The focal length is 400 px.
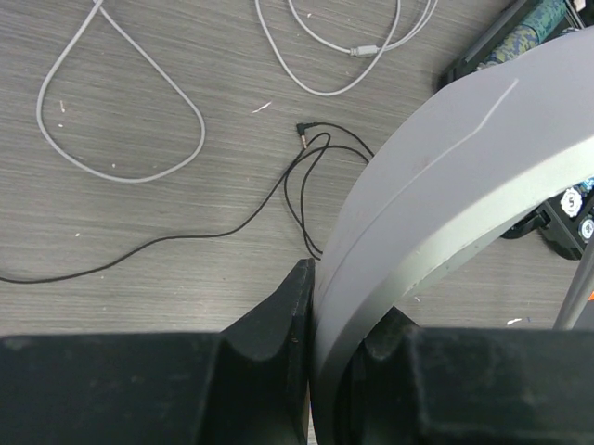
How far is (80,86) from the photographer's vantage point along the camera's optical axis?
15.48 inches

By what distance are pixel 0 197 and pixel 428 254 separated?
1.380 feet

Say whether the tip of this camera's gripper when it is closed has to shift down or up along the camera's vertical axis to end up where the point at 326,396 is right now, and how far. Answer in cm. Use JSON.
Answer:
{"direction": "down", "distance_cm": 1.8}

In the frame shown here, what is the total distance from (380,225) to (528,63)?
41mm

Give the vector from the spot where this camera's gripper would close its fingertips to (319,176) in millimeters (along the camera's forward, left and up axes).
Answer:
(311, -16, 71)

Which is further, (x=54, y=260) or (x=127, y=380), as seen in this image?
(x=54, y=260)

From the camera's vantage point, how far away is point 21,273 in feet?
1.25

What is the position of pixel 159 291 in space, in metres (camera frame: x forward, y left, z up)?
(0.412, 0.136, -0.069)

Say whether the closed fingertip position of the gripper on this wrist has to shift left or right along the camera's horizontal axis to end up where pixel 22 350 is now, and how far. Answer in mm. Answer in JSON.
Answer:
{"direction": "left", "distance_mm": 34}

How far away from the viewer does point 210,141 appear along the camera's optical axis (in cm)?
42.6

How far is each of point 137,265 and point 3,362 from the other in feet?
1.30

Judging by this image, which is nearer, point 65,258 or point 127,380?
point 127,380

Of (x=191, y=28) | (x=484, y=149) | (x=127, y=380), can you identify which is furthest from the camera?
(x=191, y=28)

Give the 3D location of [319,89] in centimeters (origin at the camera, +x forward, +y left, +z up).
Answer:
(46.0, -2.7, 15.3)

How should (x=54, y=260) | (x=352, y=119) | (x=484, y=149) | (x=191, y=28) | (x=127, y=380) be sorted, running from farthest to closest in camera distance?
(x=352, y=119) → (x=191, y=28) → (x=54, y=260) → (x=484, y=149) → (x=127, y=380)

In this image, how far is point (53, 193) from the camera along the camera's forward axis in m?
0.39

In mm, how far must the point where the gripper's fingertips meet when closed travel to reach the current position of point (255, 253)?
296

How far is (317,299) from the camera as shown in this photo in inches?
3.63

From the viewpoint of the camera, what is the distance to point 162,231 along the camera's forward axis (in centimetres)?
41.3

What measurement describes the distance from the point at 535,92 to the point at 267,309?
0.07 m

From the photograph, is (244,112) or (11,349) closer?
(11,349)

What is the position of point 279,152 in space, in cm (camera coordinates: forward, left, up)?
(44.7, 1.8, 7.7)

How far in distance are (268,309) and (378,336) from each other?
0.099ft

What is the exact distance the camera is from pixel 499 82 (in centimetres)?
7.2

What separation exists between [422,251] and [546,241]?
23.80 inches

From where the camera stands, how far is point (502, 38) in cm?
46.6

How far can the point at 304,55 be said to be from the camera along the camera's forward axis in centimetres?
45.5
